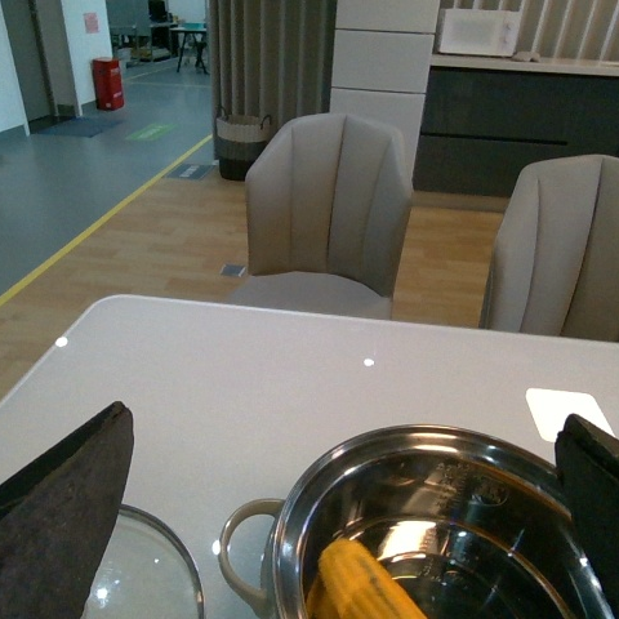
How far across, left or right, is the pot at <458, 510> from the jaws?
0.117 m to the right.
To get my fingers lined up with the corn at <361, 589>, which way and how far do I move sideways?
0.025 m to the right.
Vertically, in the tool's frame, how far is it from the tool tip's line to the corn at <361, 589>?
0.183 m down.
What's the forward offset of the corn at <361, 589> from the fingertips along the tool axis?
Approximately 0.079 m.
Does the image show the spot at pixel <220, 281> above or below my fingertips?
Above.
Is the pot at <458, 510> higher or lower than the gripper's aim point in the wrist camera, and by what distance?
0.256 m down.
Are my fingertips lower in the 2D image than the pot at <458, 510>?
No.
